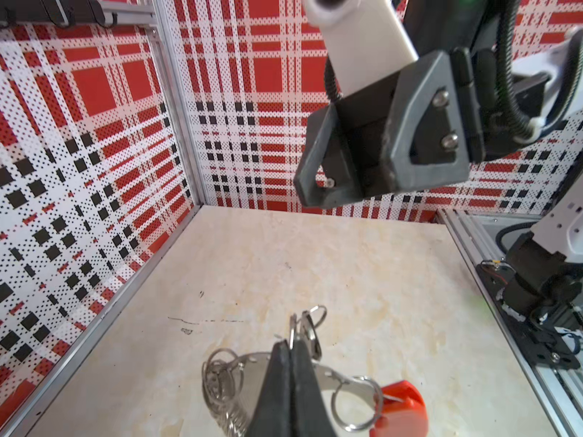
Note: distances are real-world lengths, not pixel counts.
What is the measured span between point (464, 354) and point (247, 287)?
1.309 ft

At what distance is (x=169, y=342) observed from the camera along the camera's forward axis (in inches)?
16.99

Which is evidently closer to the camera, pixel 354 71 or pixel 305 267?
pixel 354 71

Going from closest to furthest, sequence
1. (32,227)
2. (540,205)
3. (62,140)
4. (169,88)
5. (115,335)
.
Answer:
(32,227)
(62,140)
(115,335)
(169,88)
(540,205)

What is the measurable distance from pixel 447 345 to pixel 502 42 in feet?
1.41

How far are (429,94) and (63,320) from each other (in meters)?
0.63

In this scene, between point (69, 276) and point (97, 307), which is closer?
point (69, 276)

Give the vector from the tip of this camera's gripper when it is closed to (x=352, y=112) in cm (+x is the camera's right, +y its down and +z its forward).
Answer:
(4.2, -11.6, 6.8)

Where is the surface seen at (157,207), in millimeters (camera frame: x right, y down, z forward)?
(-356, -29, 650)

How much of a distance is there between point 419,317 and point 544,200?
53.3cm

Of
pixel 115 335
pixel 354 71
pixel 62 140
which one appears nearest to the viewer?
pixel 354 71

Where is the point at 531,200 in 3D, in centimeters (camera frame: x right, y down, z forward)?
(64.9, -4.7, 66.8)

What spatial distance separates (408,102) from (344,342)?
40.4 centimetres

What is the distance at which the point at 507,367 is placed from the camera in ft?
1.28

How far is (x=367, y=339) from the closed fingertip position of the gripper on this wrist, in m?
0.39

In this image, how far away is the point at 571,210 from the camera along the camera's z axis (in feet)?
1.08

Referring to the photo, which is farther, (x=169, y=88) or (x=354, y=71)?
(x=169, y=88)

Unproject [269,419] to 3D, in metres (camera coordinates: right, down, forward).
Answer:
(-0.005, 0.046, 0.061)

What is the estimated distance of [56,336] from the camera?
43.8cm

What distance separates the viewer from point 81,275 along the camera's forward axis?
1.551ft

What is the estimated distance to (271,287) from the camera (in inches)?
20.43

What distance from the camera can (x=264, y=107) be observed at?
636mm

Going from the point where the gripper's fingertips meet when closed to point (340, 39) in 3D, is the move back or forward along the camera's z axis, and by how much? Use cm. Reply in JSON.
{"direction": "forward", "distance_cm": 5.4}

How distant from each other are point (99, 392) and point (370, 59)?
52.9 centimetres

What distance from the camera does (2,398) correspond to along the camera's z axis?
0.37m

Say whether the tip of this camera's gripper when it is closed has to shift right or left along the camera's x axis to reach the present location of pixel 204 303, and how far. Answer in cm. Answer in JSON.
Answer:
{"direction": "left", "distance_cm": 17.1}

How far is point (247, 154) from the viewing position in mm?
718
